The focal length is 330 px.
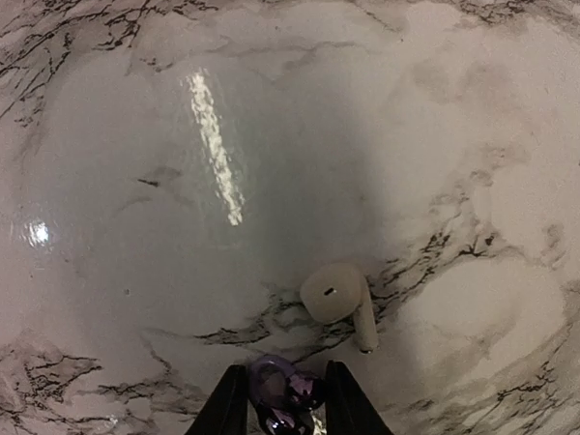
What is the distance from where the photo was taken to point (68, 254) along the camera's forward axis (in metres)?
0.091

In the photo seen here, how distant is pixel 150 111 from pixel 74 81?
32 mm

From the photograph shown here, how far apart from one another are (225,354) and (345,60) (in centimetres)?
9.6

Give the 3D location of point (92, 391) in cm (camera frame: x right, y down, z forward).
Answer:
(-7.0, 6.3, 9.4)

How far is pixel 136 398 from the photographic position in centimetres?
9.5

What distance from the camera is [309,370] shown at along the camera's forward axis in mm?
96

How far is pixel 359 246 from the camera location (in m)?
0.095

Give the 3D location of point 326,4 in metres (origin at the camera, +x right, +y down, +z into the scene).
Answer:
(0.012, -0.067, 0.091)

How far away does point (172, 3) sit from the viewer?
0.289 ft

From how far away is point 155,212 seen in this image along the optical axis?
92 mm

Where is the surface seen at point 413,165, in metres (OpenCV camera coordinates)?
(0.037, -0.015, 0.095)

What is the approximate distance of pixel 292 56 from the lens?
0.091 metres

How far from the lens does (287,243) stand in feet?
0.309

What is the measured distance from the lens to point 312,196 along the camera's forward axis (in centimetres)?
9.4

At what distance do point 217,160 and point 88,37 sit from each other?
0.215ft

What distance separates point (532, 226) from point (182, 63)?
0.427 feet

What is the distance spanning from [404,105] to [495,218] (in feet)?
0.159

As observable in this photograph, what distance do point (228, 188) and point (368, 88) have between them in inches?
2.00
